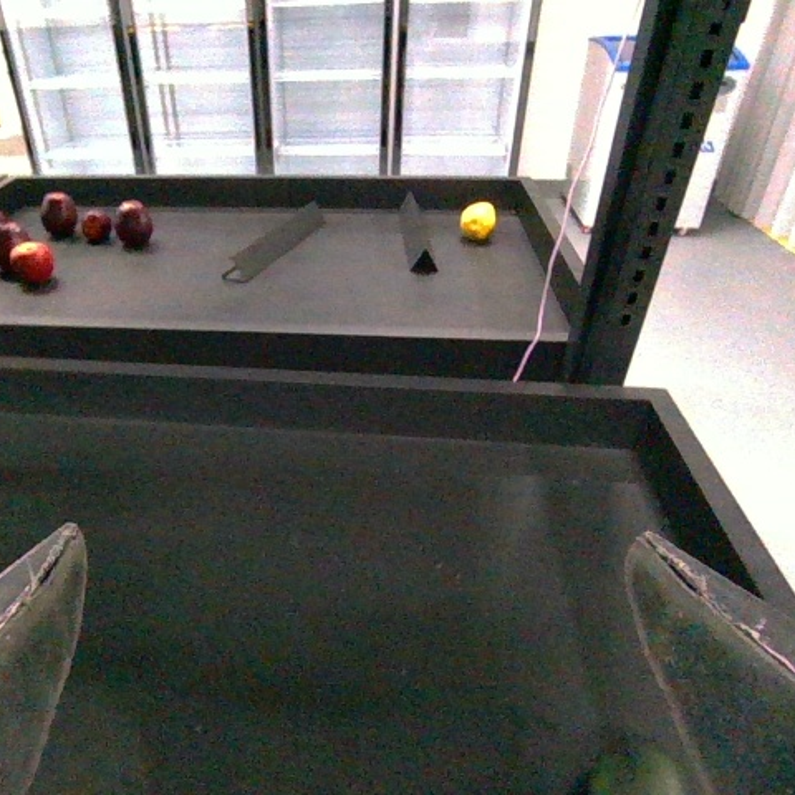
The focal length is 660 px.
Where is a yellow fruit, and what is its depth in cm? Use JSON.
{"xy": [479, 216], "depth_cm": 130.4}
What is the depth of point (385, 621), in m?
0.569
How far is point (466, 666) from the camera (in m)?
0.531
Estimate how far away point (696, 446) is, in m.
0.668
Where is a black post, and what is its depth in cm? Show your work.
Position in the image: (686, 37)
Edges: (606, 173), (682, 198)
Span in pixels = sqrt((682 - 606)**2 + (198 - 173)**2) = 80 px
Real span ~ 7.5 cm
Depth = focal length * real span / span in pixels = 660 * 7.5 / 80 = 61.9 cm
